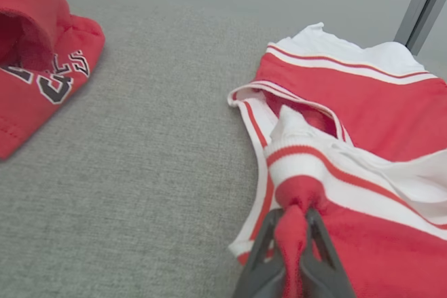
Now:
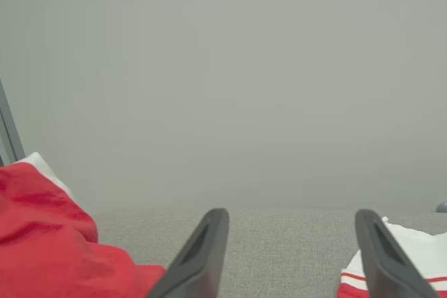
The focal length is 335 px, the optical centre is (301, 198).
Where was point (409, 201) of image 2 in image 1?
hidden
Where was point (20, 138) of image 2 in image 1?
out of view
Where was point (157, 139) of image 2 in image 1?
out of view
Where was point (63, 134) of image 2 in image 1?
out of view
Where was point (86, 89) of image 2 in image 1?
out of view
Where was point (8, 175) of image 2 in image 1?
out of view
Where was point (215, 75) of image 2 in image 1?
out of view
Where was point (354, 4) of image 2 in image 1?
out of view
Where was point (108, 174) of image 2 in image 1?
out of view
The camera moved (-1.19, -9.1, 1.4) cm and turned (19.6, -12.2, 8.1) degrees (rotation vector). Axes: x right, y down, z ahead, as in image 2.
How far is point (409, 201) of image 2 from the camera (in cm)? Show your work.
In image 1: hidden, so can't triangulate
Depth by eye ≈ 74.3 cm
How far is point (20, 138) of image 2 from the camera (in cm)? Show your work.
In image 1: out of view, so can't triangulate
Depth by eye ≈ 77.7 cm
